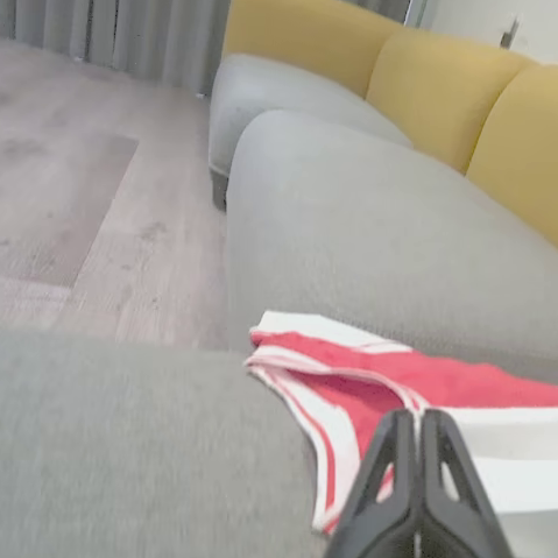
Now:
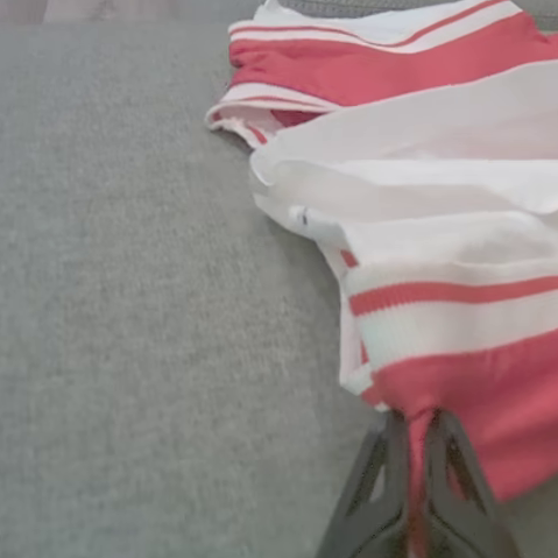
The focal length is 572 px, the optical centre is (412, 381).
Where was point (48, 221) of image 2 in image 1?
out of view
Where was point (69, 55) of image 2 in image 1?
[198, 434]
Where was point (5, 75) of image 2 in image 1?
[144, 460]
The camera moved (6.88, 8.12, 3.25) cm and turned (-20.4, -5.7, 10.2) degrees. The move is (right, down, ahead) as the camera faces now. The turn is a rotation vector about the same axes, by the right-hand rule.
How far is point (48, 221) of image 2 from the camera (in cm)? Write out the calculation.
In image 1: out of view, so can't triangulate
Depth by eye ≈ 15.4 cm
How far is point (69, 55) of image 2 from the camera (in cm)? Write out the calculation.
In image 1: (198, 434)
Lens distortion: too large to triangulate
Depth by eye ≈ 23.2 cm
